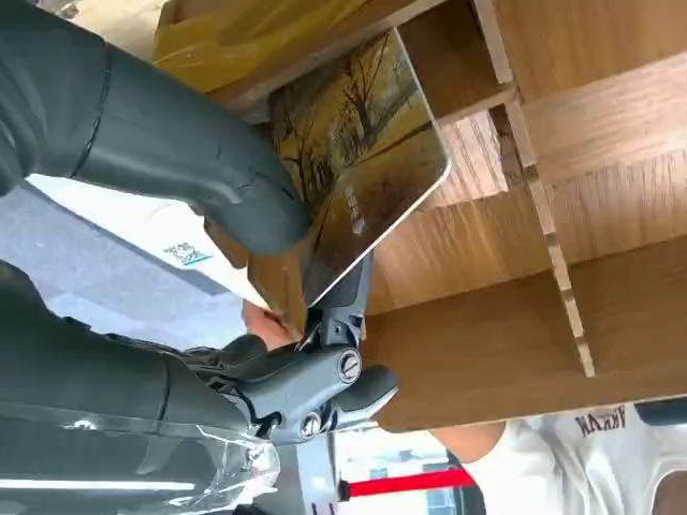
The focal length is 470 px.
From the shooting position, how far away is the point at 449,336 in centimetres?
24.4

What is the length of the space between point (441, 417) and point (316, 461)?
1.193 m

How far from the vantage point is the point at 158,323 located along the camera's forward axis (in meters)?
2.281

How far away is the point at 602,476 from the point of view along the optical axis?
25.64 inches

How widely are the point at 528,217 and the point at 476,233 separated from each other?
2.3 centimetres

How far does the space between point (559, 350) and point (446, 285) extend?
0.198 ft

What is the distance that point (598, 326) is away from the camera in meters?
0.217

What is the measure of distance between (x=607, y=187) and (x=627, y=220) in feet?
0.086

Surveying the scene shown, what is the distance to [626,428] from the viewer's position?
66.7 cm

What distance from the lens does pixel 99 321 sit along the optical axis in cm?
219.4

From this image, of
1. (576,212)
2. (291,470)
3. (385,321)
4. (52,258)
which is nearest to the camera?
(576,212)

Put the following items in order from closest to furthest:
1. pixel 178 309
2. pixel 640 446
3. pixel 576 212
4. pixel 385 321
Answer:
pixel 576 212
pixel 385 321
pixel 640 446
pixel 178 309

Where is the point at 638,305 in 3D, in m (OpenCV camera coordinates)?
(0.131, 0.021, 0.214)

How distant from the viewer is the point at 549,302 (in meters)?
0.231

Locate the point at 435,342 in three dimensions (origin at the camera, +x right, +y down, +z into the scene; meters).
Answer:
(0.047, 0.045, 0.245)

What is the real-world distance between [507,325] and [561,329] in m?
0.024

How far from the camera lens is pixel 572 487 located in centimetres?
65.1

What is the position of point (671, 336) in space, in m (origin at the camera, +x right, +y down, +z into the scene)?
(0.139, 0.034, 0.204)

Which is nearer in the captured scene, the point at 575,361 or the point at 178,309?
the point at 575,361

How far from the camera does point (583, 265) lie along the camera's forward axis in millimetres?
232

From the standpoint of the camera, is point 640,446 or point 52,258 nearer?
point 640,446

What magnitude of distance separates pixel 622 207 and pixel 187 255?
0.743ft

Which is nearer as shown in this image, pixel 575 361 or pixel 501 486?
pixel 575 361
